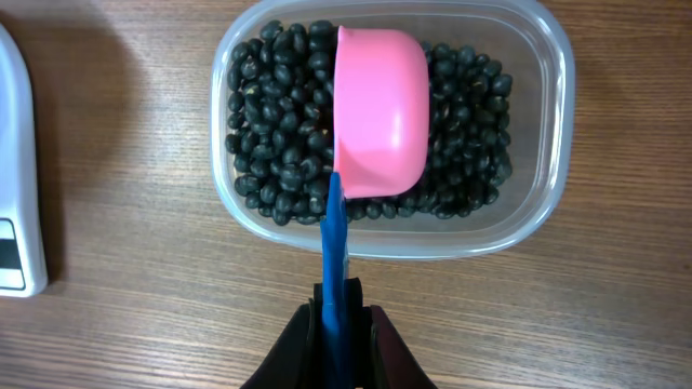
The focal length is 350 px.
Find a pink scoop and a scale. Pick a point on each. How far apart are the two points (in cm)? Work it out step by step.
Pink scoop: at (381, 76), depth ≈ 13.1 cm
Scale: at (23, 260), depth ≈ 25.1 cm
Gap in the image plane ≈ 26.2 cm
Depth gap = 25.1 − 13.1 = 12.0 cm
Straight-line distance = √(gap in the image plane² + depth gap²) = √(26.2² + 12.0²) = 28.8 cm
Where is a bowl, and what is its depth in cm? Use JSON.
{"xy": [513, 31], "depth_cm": 15.3}
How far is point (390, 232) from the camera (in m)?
0.17
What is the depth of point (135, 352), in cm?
26.7
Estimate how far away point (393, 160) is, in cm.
13.7
